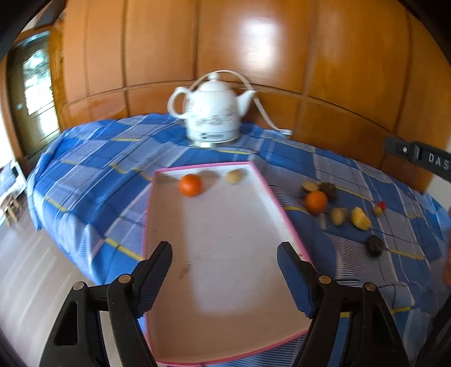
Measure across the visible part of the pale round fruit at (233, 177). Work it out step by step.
True span ≈ 3.5 cm
Endpoints: (225, 177), (243, 177)
Span in the image = 243 − 225 = 18 px
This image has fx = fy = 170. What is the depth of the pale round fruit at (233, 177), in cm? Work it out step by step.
Distance = focal length × true span / span in the image = 170 × 3.5 / 18 = 33.1 cm
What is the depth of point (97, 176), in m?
0.316
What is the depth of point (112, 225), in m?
0.238
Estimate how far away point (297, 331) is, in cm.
13.8
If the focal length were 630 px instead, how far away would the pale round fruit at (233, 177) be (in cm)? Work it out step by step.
Distance = focal length × true span / span in the image = 630 × 3.5 / 18 = 122.5 cm
